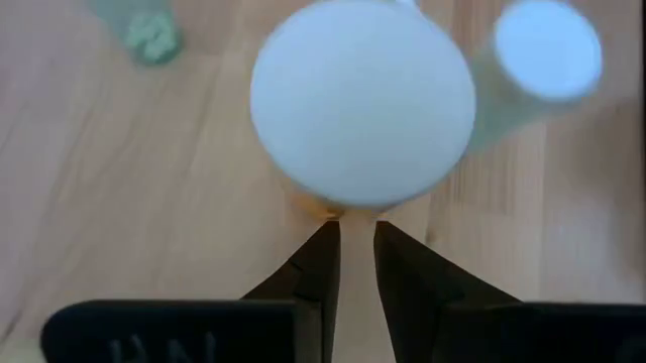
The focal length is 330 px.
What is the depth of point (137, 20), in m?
0.112
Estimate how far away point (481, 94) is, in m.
0.084
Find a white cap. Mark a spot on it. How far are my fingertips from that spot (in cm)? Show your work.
Where the fingertips would meet: pixel (356, 242), depth ~ 11.0 cm
White cap: pixel (546, 39), depth ~ 7.4 cm
Ahead = object depth - fingertip depth = 7.4 - 11.0 = -3.6 cm
Right of the fingertips ~ 4.0 cm
Down from the fingertips ~ -5.2 cm
Distance = sqrt(ahead**2 + right**2 + down**2) = sqrt((-3.6)**2 + 4.0**2 + (-5.2)**2) = 7.5 cm
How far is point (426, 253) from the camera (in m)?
0.083
